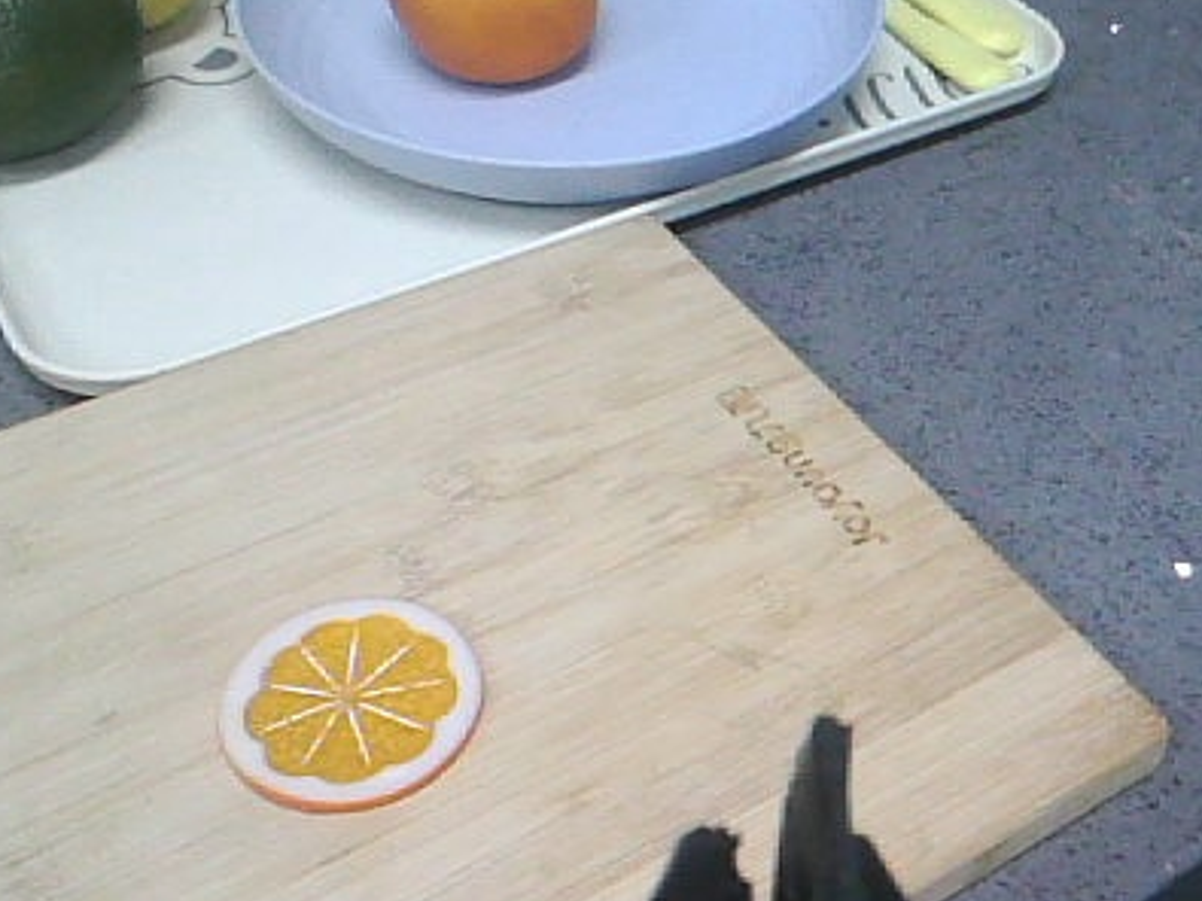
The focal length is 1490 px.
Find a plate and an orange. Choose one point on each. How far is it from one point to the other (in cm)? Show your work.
Plate: pixel (731, 41), depth: about 56.4 cm
Orange: pixel (500, 10), depth: about 49.3 cm
Offset across the image: about 7.5 cm
Depth offset = 56.4 - 49.3 = 7.1 cm
Total distance = sqrt(offset across the image^2 + depth offset^2) = sqrt(7.5^2 + 7.1^2) = 10.3 cm
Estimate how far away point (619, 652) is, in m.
0.358
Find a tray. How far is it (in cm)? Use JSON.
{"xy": [202, 226], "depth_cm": 47.9}
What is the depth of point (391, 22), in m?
0.563
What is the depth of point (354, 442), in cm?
40.0
